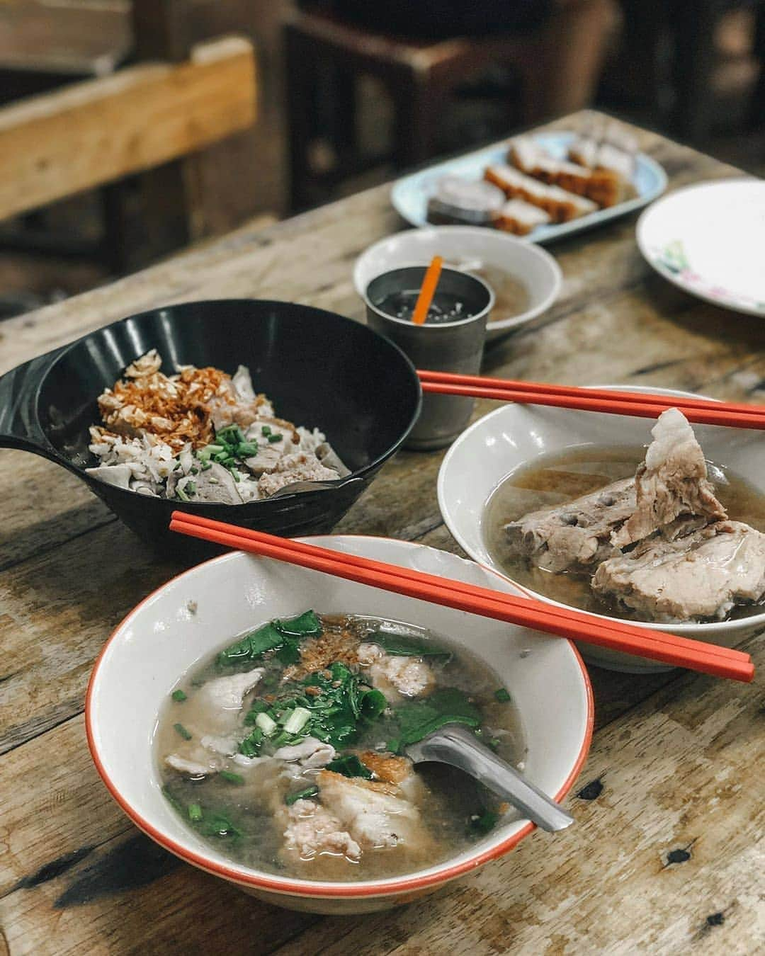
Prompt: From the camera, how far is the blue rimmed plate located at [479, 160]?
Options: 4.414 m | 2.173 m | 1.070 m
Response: 1.070 m

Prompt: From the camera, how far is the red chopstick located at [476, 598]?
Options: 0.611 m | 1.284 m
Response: 0.611 m

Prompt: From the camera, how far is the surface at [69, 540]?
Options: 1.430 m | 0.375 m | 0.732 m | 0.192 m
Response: 0.732 m

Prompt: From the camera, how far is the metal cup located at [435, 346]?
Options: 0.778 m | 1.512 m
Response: 0.778 m

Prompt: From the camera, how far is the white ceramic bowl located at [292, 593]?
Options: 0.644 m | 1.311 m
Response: 0.644 m

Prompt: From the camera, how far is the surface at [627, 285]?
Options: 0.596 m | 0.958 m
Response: 0.958 m

